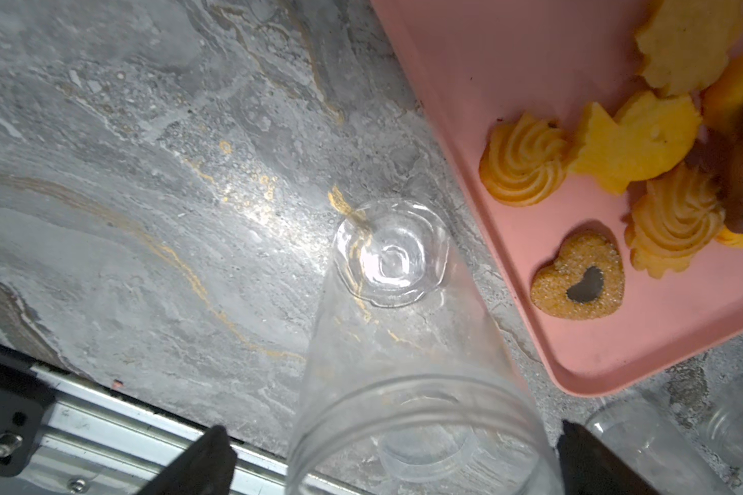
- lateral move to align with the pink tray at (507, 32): 0.04 m right.
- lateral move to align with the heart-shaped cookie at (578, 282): 0.09 m right.
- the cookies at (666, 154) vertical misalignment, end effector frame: 0.06 m up.
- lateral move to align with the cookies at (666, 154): 0.11 m right.
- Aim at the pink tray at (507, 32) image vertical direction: Up.
